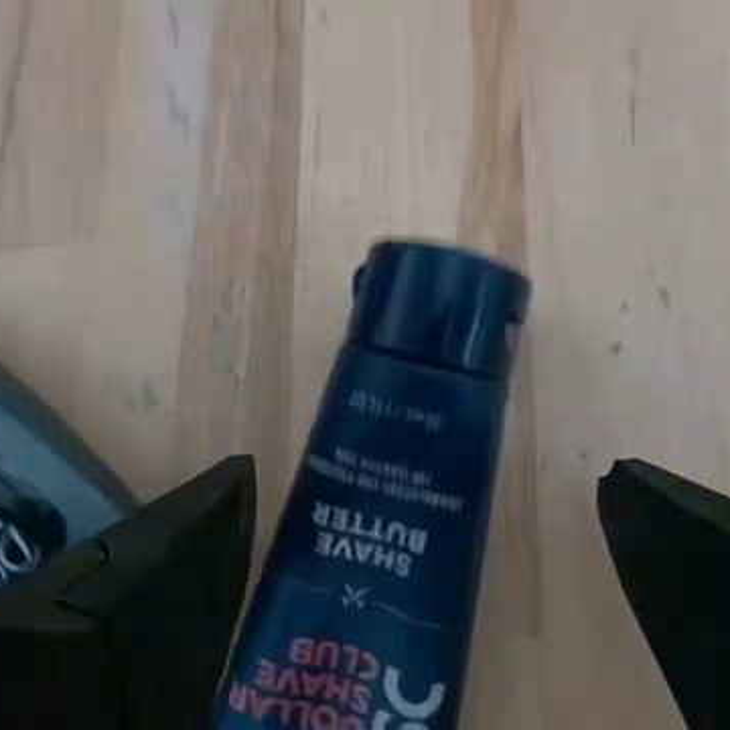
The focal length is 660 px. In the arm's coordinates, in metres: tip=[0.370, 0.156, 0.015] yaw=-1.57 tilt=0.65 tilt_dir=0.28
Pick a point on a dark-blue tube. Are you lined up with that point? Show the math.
Dark-blue tube: at (370, 505)
Where the gripper would land, going straight down: (427, 483)
Offset right in the picture: about -0.008 m
Offset up in the picture: about -0.004 m
Picture right, in the arm's axes = (cos(yaw), sin(yaw)) = (cos(-1.57), sin(-1.57)) = (0.001, -1.000)
Picture up, in the arm's axes = (-sin(yaw), cos(yaw)) = (1.000, 0.001)
Move = offset right * picture right + offset up * picture up = -0.008 * (0.001, -1.000) + (-0.004) * (1.000, 0.001) = (-0.004, 0.008) m
Goal = tip + move = (0.370, 0.156) + (-0.004, 0.008) = (0.366, 0.164) m
Distance to move = sqrt((-0.004)^2 + 0.008^2) = 0.009 m
Lined up (within 0.02 m)? 0.009 < 0.02, so yes
